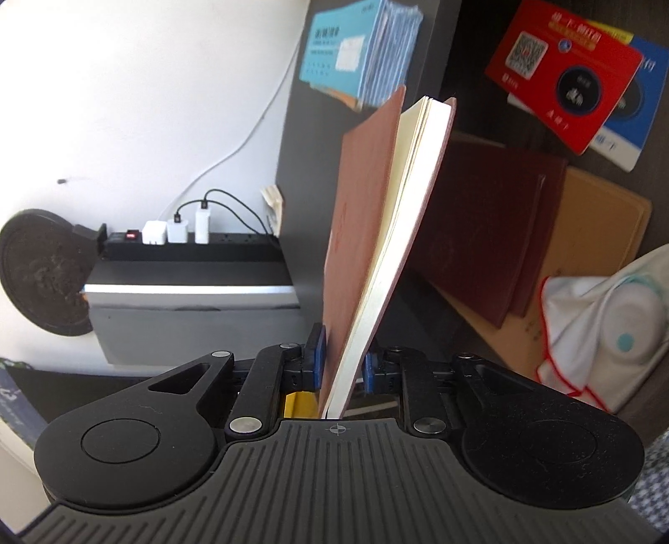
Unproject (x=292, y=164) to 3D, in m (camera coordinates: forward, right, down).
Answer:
(0.483, -0.080, -0.168)

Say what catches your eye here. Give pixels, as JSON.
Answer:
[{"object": "notebook", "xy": [364, 234]}]

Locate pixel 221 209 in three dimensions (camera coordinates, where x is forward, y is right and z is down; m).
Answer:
(0.604, -0.248, -0.120)

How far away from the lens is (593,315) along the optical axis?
0.172 m

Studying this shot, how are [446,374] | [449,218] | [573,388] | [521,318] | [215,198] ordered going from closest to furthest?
[446,374] < [573,388] < [521,318] < [449,218] < [215,198]

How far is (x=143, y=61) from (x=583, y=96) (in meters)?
0.647

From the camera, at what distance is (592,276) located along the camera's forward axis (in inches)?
7.35

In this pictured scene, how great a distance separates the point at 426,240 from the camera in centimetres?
36.0

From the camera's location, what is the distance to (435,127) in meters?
0.075

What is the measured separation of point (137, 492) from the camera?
34mm

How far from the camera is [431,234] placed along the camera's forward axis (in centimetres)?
35.2

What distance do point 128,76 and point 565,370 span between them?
749 millimetres

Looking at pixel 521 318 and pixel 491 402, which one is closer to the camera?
pixel 491 402

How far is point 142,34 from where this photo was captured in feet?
1.158

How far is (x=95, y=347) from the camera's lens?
2.229ft

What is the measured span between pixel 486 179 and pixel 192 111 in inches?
20.37

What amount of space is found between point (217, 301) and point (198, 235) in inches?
5.31

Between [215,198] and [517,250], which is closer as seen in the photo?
[517,250]
